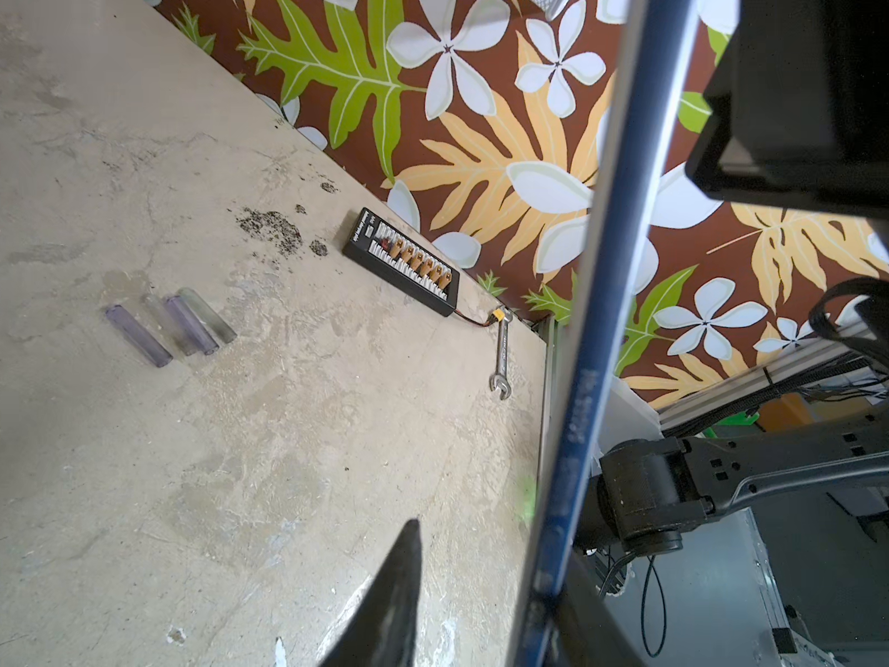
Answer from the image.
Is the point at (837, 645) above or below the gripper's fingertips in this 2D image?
below
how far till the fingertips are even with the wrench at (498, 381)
0.329 m
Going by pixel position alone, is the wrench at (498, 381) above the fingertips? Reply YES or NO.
YES
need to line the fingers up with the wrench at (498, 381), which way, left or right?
right
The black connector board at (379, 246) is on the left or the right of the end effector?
left
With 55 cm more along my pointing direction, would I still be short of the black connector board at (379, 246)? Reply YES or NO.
NO
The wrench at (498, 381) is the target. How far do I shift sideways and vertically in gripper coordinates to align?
right: 0.025 m; down: 0.177 m
